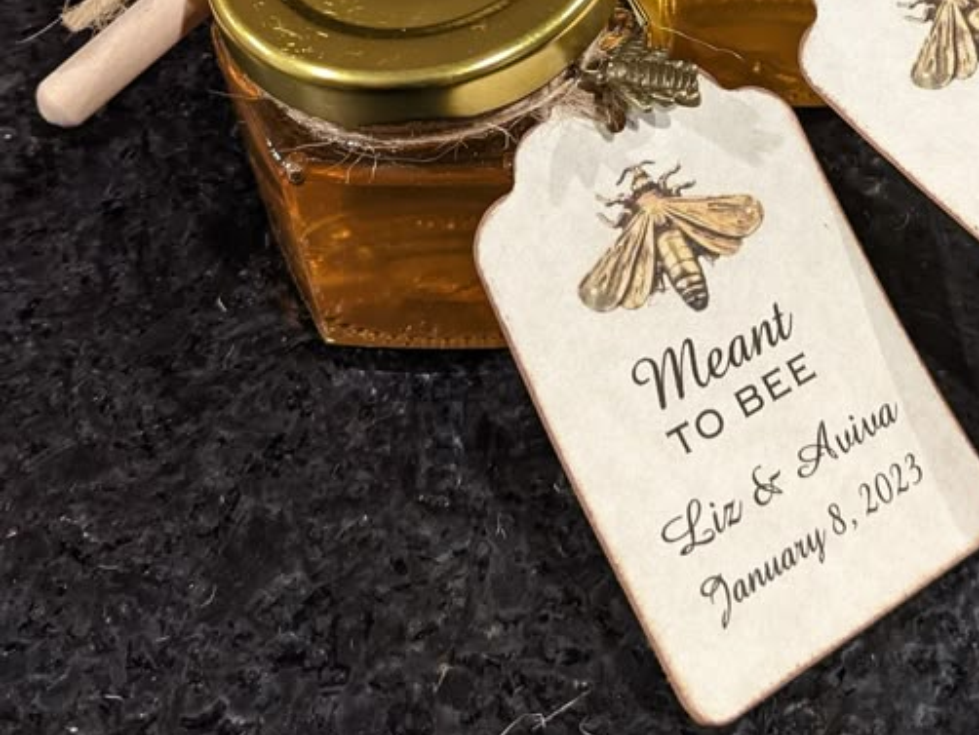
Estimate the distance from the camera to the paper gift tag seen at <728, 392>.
About 22.7cm
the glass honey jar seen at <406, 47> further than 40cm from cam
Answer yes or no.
No
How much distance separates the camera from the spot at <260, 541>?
About 24.1cm
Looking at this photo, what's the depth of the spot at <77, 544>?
About 24.1cm
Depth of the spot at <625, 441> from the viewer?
About 22.3cm
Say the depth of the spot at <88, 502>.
About 24.4cm
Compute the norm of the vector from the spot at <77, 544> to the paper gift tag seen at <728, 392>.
About 7.5cm
